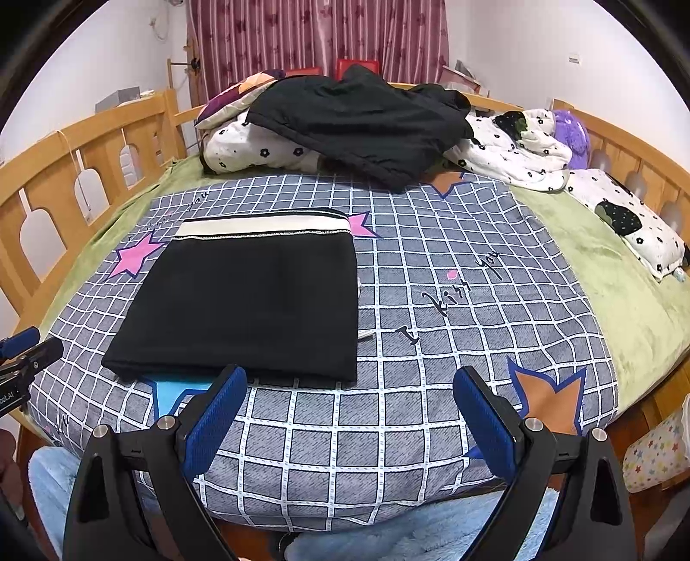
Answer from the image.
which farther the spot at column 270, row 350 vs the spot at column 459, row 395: spot at column 270, row 350
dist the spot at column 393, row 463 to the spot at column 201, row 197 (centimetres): 71.0
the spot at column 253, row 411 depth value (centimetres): 22.7
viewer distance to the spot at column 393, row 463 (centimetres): 19.7
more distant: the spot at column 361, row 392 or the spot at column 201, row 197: spot at column 201, row 197
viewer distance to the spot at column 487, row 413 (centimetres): 7.3
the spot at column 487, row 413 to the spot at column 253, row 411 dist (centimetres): 21.9
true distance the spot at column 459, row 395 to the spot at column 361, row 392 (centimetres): 15.7
